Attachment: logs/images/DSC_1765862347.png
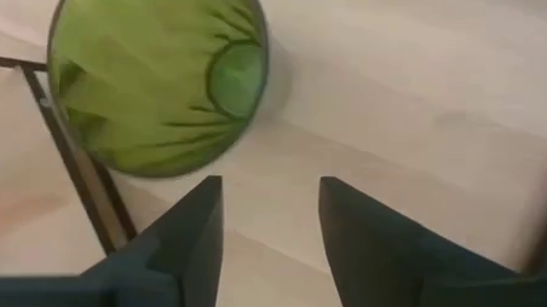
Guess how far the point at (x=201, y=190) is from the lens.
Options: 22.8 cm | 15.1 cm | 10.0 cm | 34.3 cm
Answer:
10.0 cm
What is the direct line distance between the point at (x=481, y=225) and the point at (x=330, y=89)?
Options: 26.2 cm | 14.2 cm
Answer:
14.2 cm
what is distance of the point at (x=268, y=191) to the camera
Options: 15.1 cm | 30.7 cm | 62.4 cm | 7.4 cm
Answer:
30.7 cm
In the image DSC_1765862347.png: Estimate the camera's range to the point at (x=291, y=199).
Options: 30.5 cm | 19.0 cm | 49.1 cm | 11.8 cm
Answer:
30.5 cm
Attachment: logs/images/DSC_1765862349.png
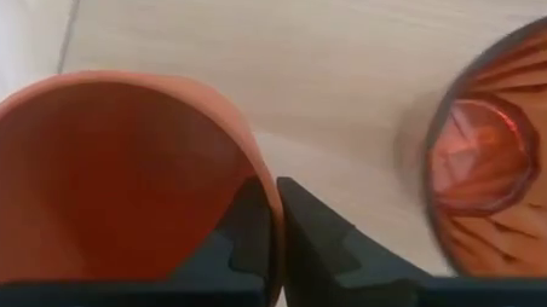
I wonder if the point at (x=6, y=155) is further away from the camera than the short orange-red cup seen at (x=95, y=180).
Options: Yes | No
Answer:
No
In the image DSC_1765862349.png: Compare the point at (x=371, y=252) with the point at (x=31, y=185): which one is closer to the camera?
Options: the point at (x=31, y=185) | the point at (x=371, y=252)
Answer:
the point at (x=371, y=252)
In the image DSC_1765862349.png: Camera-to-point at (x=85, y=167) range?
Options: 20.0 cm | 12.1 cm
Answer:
12.1 cm
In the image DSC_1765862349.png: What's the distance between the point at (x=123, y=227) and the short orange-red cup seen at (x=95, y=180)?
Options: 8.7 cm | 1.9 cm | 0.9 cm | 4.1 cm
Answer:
1.9 cm
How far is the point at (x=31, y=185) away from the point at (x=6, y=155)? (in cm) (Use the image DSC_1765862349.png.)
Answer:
1.4 cm
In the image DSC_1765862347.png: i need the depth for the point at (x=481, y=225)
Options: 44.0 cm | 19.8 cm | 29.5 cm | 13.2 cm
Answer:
29.5 cm
